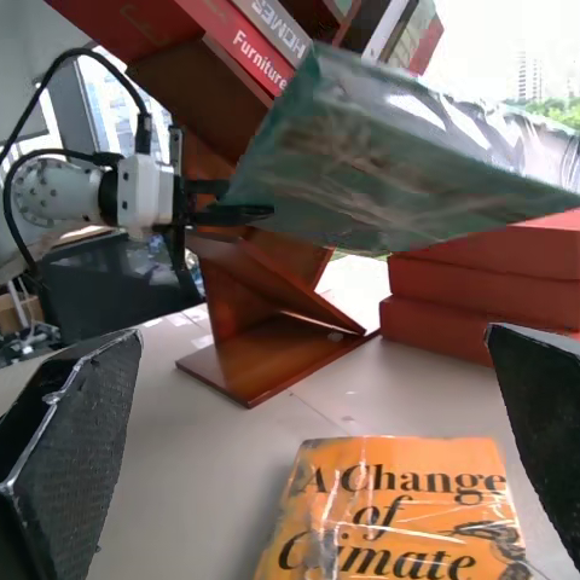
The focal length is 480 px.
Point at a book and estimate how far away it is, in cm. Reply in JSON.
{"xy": [375, 506], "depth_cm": 30.3}
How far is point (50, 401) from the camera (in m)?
0.067
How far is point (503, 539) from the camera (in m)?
0.261
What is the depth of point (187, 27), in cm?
37.2
